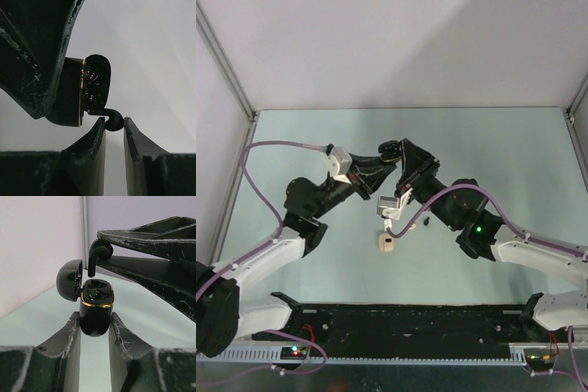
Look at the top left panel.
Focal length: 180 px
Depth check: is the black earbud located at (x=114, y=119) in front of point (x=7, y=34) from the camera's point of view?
No.
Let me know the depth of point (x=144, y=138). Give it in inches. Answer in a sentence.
Point (x=144, y=138) has a depth from the camera of 3.7 inches.
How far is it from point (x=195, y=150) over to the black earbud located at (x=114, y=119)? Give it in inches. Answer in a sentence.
Point (x=195, y=150) and the black earbud located at (x=114, y=119) are 24.5 inches apart.
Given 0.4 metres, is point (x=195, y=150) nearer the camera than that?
No.
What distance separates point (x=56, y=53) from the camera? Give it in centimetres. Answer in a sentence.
The range from the camera to point (x=56, y=53) is 9.2 centimetres.
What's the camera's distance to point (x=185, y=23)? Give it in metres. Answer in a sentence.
From the lens, point (x=185, y=23) is about 0.591 metres away.
